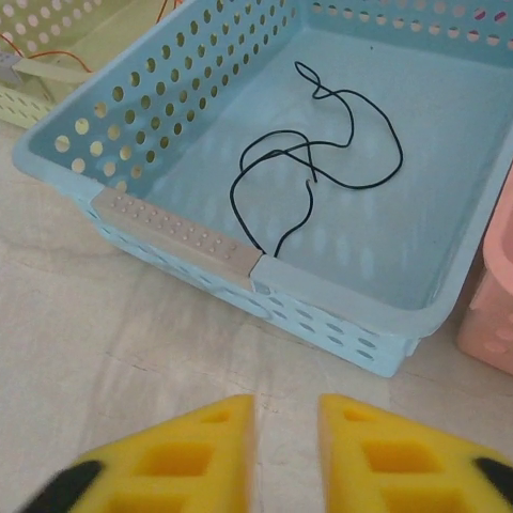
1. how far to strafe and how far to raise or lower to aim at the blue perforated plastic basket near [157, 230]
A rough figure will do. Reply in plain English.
Lining the jaws up with the blue perforated plastic basket near [157, 230] requires a translation of 5 cm left and 1 cm up.
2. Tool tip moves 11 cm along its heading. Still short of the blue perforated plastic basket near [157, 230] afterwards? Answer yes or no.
No.
